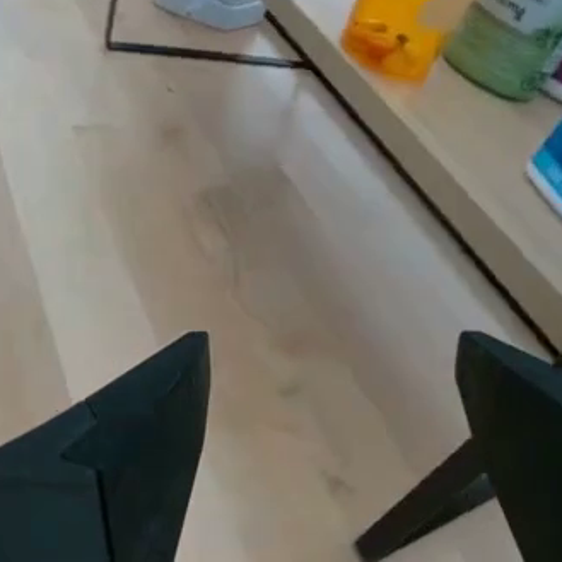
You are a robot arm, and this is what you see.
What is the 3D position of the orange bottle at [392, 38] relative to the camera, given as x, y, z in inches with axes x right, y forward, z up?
(1.7, 8.1, 3.2)

